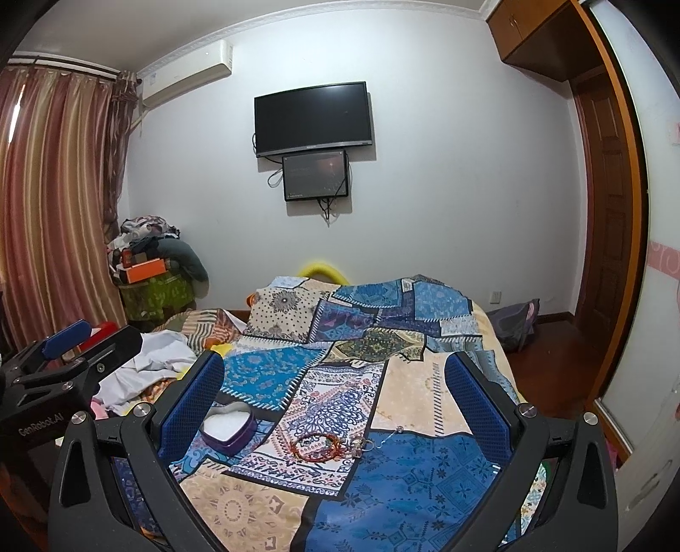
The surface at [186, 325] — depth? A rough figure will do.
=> 115 cm
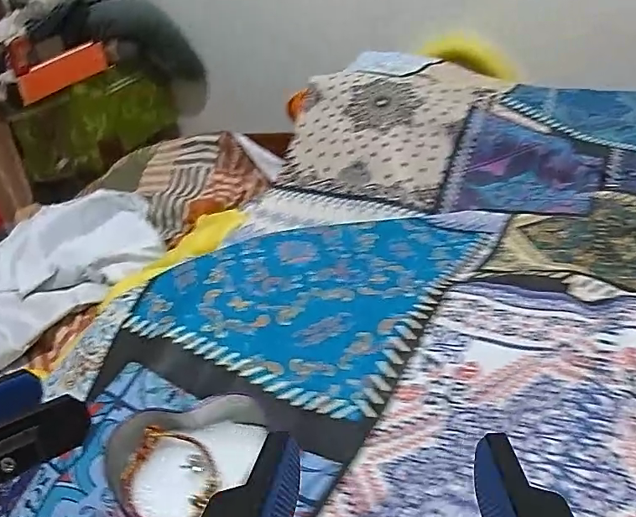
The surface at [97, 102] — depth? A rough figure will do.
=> 145 cm
